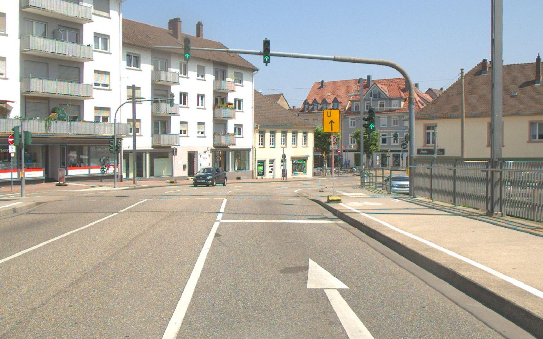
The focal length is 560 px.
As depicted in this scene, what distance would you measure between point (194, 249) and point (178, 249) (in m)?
0.27

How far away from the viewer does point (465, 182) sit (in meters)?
14.9

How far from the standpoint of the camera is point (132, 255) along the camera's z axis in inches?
350

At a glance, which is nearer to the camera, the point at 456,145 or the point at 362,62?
the point at 362,62

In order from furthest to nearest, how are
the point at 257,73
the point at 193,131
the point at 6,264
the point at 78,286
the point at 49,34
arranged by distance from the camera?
1. the point at 257,73
2. the point at 193,131
3. the point at 49,34
4. the point at 6,264
5. the point at 78,286

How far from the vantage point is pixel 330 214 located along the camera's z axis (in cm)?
1580

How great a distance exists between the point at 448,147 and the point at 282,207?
41.9 meters

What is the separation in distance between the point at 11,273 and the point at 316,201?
13516 mm

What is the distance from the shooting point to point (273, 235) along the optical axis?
11.3 metres

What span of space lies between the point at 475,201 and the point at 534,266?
24.5ft

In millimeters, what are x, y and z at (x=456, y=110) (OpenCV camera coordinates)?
(18380, -5590, 55245)

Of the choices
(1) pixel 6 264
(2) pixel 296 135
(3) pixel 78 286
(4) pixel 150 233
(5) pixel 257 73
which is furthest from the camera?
(2) pixel 296 135

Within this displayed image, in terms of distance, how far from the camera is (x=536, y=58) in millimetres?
53077

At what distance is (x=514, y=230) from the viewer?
10.5 m

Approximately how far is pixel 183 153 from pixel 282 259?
1897 inches

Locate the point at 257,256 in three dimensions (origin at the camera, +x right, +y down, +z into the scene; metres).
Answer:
(-0.22, 1.30, 8.83)

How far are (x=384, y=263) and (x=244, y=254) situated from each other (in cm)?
223

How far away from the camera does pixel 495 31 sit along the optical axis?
1285 cm

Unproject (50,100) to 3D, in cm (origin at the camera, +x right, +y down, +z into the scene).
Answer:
(-1635, -485, 4119)

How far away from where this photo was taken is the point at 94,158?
1759 inches

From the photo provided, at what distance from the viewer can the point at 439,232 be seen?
1047cm

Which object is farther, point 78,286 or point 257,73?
point 257,73
